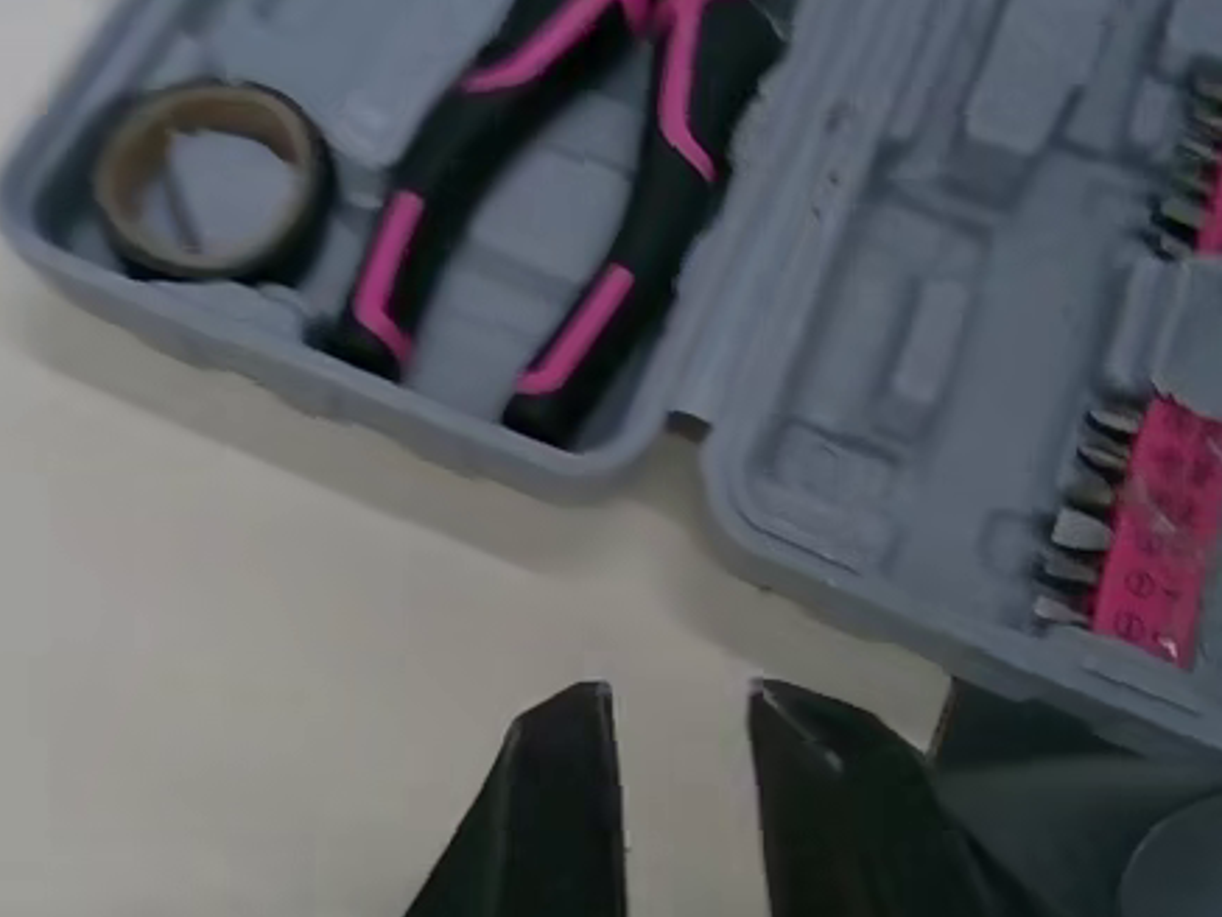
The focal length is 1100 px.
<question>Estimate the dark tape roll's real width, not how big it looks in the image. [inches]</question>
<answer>1.6 in</answer>
